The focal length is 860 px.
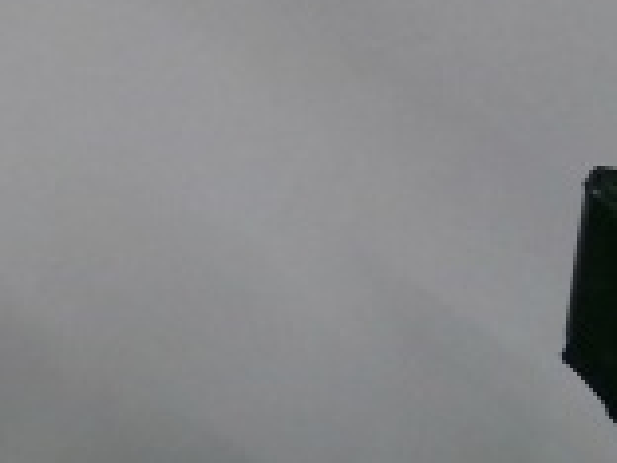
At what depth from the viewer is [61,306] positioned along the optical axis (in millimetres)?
141

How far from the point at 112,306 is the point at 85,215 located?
2.0cm

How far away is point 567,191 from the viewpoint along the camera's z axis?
19.1cm

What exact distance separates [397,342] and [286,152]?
4.5 cm

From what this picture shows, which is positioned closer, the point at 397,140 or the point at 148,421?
the point at 148,421

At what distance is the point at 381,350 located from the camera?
154 millimetres

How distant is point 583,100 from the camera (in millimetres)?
213

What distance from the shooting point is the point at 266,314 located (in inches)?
5.97

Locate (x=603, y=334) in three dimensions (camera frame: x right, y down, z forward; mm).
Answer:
(31, 11, 98)

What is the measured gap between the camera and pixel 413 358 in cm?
15.5

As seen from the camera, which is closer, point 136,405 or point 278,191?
point 136,405

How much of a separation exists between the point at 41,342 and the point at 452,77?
117mm

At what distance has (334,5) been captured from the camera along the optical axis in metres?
0.21

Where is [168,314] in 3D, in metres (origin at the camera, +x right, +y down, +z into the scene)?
(-0.024, 0.014, 0.146)

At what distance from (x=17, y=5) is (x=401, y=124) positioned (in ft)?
0.29

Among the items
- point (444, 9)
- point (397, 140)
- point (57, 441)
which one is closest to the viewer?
point (57, 441)

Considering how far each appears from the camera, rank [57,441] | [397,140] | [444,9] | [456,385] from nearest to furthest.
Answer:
1. [57,441]
2. [456,385]
3. [397,140]
4. [444,9]

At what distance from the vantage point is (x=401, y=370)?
153mm

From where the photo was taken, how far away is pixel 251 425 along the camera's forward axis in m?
0.14

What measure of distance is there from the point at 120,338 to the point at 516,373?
6.9 cm

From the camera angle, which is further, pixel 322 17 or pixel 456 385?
pixel 322 17

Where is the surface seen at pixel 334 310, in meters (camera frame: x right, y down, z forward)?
(0.004, 0.014, 0.156)

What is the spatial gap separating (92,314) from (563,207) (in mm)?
102
